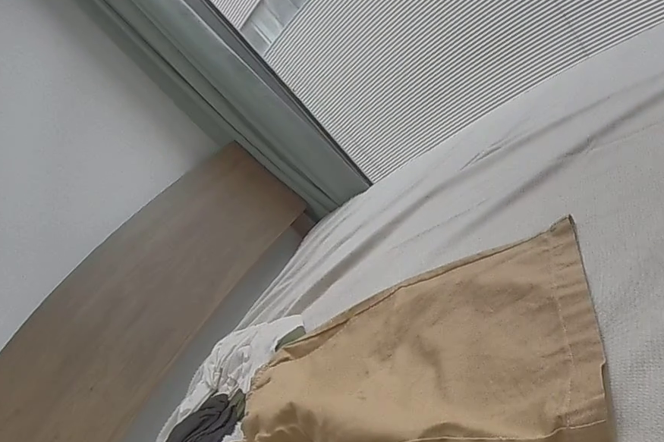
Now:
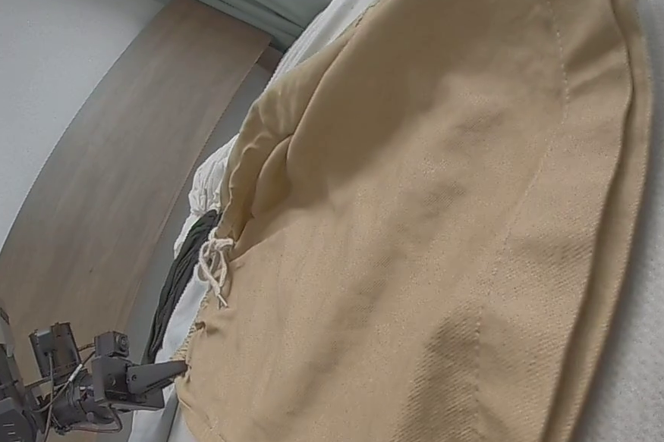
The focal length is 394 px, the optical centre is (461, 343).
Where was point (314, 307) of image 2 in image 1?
out of view
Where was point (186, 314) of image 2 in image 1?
out of view
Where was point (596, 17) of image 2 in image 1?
out of view
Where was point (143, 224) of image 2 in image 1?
[151, 359]
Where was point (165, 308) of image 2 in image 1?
out of view
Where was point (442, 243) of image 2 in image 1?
out of view
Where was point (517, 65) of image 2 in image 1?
out of view
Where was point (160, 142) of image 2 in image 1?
[185, 284]
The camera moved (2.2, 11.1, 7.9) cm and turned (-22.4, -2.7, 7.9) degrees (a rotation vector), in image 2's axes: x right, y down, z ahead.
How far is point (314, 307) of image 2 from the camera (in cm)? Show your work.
Same point in image 1: out of view, so can't triangulate
Estimated depth ≈ 16.6 cm
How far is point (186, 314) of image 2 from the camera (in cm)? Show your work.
Same point in image 1: out of view, so can't triangulate
Estimated depth ≈ 47.2 cm
